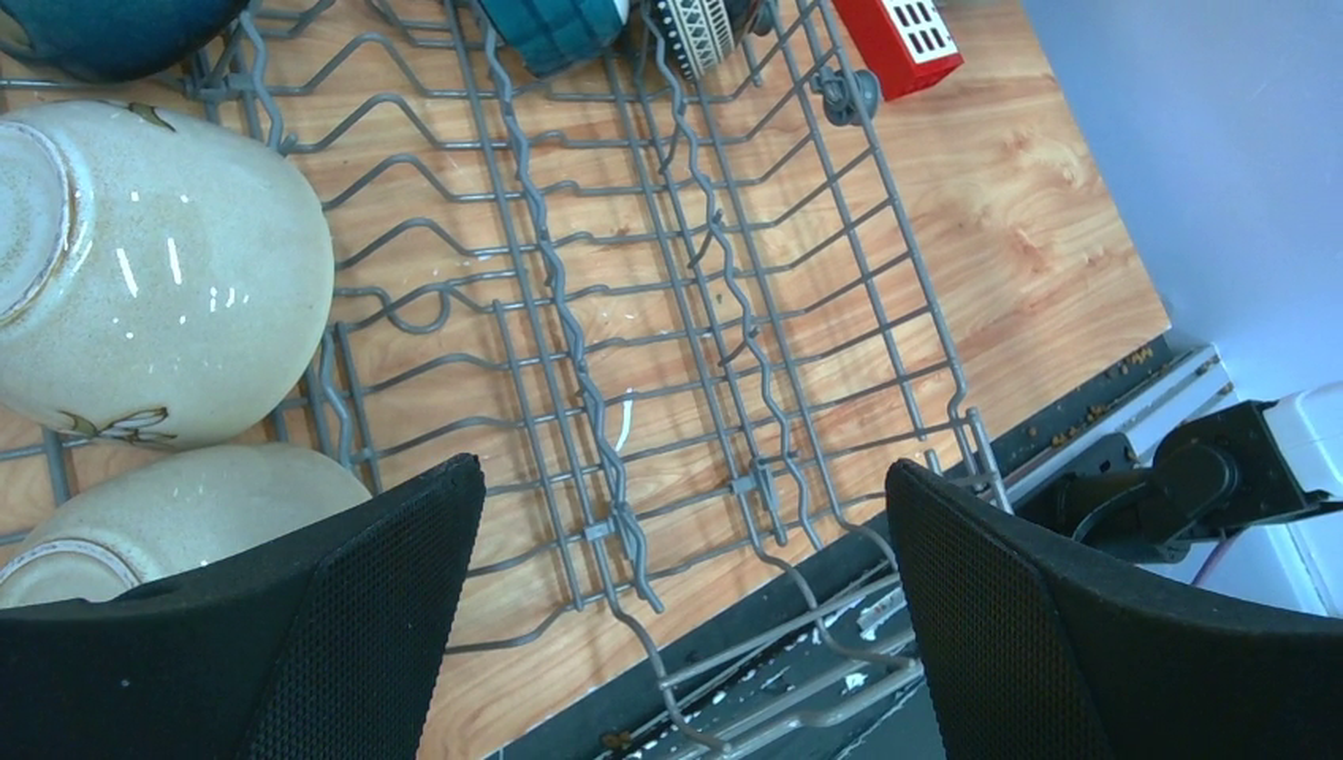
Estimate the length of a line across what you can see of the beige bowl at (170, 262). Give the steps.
Actual size ≈ 10.3 cm
Edge pixels: (167, 111), (167, 445)
Apparent size = 445 − 111 = 334 px
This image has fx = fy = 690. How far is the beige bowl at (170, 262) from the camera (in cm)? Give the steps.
Depth = focal length × actual size / apparent size = 690 × 10.3 / 334 = 21.3 cm
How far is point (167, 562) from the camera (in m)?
0.17
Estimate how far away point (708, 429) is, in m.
0.37
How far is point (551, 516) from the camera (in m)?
0.32
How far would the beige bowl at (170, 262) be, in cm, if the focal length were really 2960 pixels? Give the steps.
Depth = focal length × actual size / apparent size = 2960 × 10.3 / 334 = 91.3 cm
